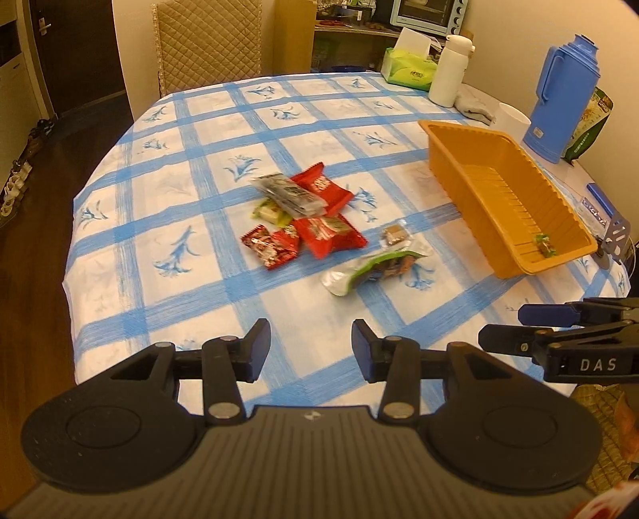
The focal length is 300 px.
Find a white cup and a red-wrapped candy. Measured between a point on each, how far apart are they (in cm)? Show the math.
White cup: pixel (509, 121), depth ≈ 47.4 cm
Red-wrapped candy: pixel (311, 179), depth ≈ 34.0 cm
Gap across the image ≈ 45.1 cm
Depth gap = 47.4 - 34.0 = 13.4 cm
Distance = sqrt(gap across the image^2 + depth gap^2) = sqrt(45.1^2 + 13.4^2) = 47.0 cm
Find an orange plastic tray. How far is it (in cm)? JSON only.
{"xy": [507, 202], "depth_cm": 40.6}
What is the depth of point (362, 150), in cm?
43.5
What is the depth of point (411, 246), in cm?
32.1
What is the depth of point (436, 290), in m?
0.296
